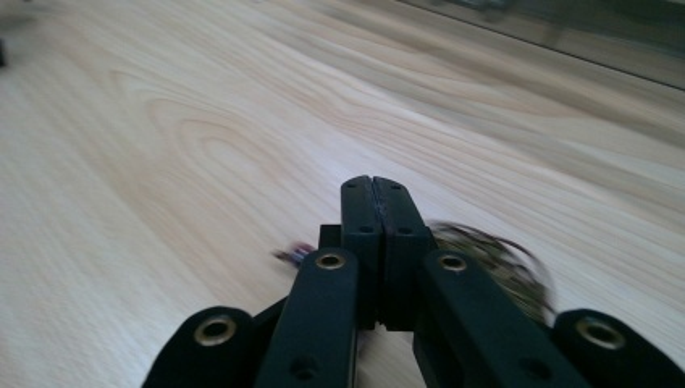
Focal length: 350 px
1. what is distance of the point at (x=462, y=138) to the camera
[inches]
It's about 6.4 inches away.
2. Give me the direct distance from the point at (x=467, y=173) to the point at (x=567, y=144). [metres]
Close to 0.049 metres.
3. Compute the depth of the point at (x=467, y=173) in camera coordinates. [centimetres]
It's roughly 15.1 centimetres from the lens.
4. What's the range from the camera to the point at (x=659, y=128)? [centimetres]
Looks like 15.6 centimetres.
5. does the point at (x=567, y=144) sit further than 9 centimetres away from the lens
yes
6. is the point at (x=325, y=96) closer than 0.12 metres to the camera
no
